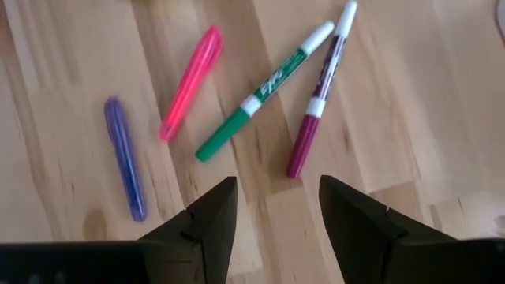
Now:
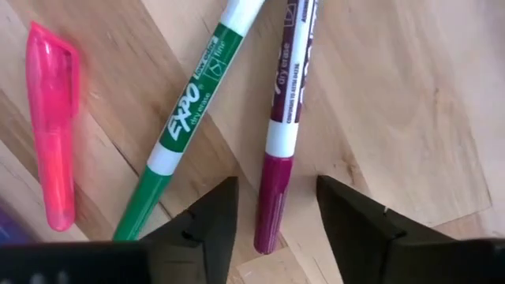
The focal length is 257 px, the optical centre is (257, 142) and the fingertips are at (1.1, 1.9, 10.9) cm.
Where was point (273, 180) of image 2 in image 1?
[307, 127]
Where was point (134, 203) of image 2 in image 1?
[219, 133]
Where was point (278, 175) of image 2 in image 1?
[311, 126]
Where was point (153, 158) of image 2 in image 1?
[246, 102]
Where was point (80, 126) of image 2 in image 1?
[204, 81]
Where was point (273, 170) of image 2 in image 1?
[308, 121]
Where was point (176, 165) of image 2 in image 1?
[255, 111]
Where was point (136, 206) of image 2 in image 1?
[219, 135]
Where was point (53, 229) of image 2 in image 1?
[162, 136]
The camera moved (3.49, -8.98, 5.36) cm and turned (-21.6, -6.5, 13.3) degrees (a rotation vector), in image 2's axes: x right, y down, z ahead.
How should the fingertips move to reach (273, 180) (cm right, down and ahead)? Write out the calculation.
Same point in image 1: (307, 127)
Lens distortion: small
Without the rotation = (307, 127) rotated by (21.6, 6.5, -13.3) degrees = (328, 4)
Parallax in y = 4 - 180 = -176 px
Pixels from centre = 4 - 142 = -138 px
Depth = (focal length · move down - pixels from centre · move ahead) / parallax = (257 · (-8.98) - (-138) · 5.36) / (-176) = (-2307.86 - (-739.68)) / (-176) = -1568.18 / (-176) = 8.9 cm
Right of the camera = (x - centre x) · depth / focal length = (273 - 257) · 8.9 / 257 = 0.6 cm
Down from the camera = (y - centre y) · depth / focal length = (180 - 142) · 8.9 / 257 = 1.3 cm
Offset = (right, down, depth) - fingertips = (0.6, 1.3, 8.9) - (1.1, 1.9, 10.9) = (-0.5, -0.6, -2.0) cm
Between the fingers? maybe
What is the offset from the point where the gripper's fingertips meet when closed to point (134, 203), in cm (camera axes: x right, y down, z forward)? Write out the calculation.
Same point in image 1: (219, 133)
Lens distortion: small
Without the rotation = (219, 133) rotated by (21.6, 6.5, -13.3) degrees = (234, 38)
Parallax in y = 38 - 203 = -165 px
Pixels from centre = 38 - 142 = -104 px
Depth = (focal length · move down - pixels from centre · move ahead) / parallax = (257 · (-8.98) - (-104) · 5.36) / (-165) = (-2307.86 - (-557.44)) / (-165) = -1750.42 / (-165) = 10.6 cm
Right of the camera = (x - centre x) · depth / focal length = (134 - 257) · 10.6 / 257 = -5.1 cm
Down from the camera = (y - centre y) · depth / focal length = (203 - 142) · 10.6 / 257 = 2.5 cm
Offset = (right, down, depth) - fingertips = (-5.1, 2.5, 10.6) - (1.1, 1.9, 10.9) = (-6.2, 0.6, -0.3) cm
Between the fingers? no
